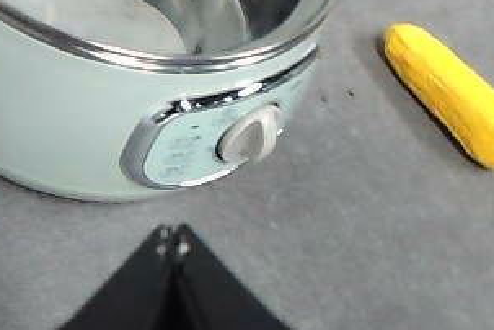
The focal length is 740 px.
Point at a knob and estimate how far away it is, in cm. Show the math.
Pixel: (248, 141)
Opposite edges: (226, 163), (277, 112)
Span in the image = √((277 - 226)² + (163 - 112)²) = 72 px
Real span ≈ 3.8 cm
Distance from the camera = focal length × real span / span in the image = 740 × 3.8 / 72 = 39.1 cm
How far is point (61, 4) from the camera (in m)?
0.49
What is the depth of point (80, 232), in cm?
41.5
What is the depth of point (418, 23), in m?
0.61
